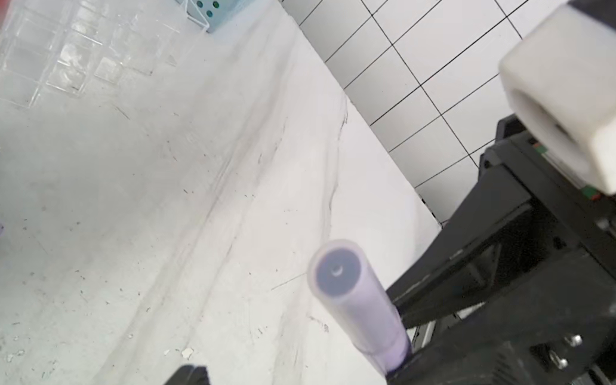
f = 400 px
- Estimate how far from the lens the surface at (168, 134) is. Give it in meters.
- 0.389 meters
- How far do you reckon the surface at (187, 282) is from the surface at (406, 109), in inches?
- 19.7 inches
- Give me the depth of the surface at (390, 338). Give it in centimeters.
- 13.6 centimeters
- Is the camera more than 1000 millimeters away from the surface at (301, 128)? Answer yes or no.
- No
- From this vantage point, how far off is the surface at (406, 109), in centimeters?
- 70.3 centimeters
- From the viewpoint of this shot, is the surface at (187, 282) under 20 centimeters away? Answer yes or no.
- No
